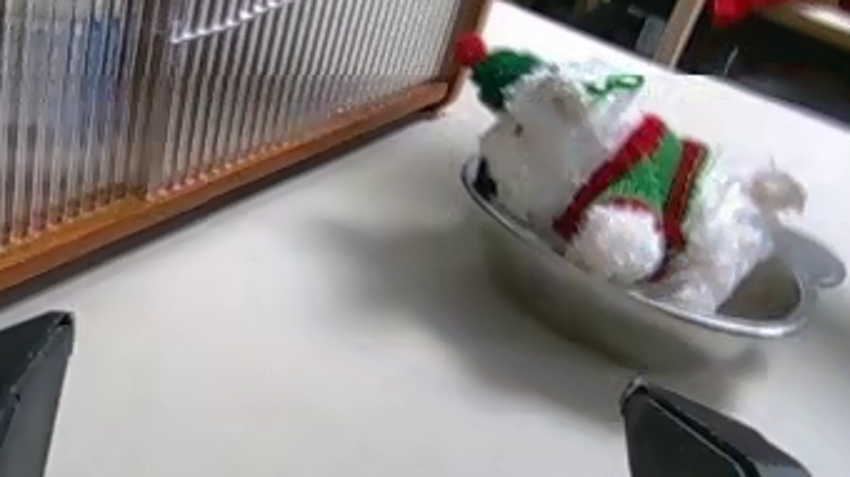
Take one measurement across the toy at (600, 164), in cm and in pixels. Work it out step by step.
True span ~ 12.5 cm
Opposite edges: (476, 81), (754, 268)
Apparent span = sqrt((754 - 476)**2 + (268 - 81)**2) = 335 px
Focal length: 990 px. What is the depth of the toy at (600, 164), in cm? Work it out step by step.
Depth = focal length * true span / apparent span = 990 * 12.5 / 335 = 36.9 cm
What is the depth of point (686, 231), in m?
0.35
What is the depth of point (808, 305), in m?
0.36
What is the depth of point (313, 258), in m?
0.38
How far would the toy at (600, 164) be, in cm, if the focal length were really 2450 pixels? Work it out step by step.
Depth = focal length * true span / apparent span = 2450 * 12.5 / 335 = 91.4 cm
